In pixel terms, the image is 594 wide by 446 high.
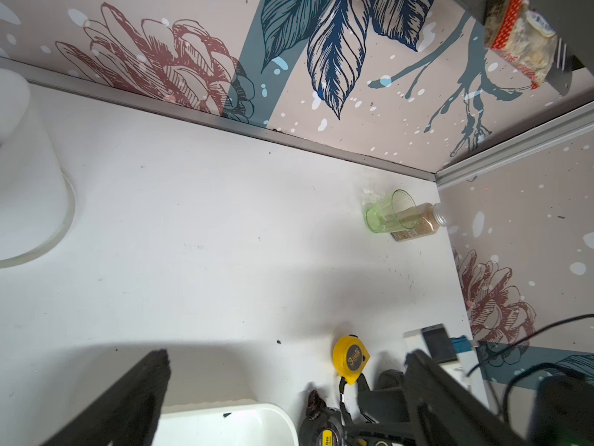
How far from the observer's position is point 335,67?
1.323ft

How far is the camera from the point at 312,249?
449 mm

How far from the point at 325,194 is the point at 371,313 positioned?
231 millimetres

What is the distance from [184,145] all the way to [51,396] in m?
0.314

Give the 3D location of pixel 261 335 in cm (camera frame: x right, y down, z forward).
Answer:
(-5.2, 15.2, 36.4)

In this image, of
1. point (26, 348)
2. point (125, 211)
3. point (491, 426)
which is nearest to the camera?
point (491, 426)

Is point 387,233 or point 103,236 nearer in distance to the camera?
point 103,236

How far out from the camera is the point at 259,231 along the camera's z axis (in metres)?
0.404

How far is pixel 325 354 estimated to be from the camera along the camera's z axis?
409mm

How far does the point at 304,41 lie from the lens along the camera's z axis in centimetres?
35.2

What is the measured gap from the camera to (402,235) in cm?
54.9

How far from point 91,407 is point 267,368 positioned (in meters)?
0.326

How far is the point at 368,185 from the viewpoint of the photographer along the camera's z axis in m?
0.575

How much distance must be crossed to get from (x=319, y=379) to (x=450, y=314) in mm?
391

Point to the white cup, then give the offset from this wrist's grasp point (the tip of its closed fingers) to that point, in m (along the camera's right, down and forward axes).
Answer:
(12, 184), offset (-0.186, -0.072, 0.062)

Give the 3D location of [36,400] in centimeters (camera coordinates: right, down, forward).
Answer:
(-25.3, 16.1, 23.5)

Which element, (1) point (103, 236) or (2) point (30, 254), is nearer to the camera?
(2) point (30, 254)

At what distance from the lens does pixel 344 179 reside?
1.773 ft
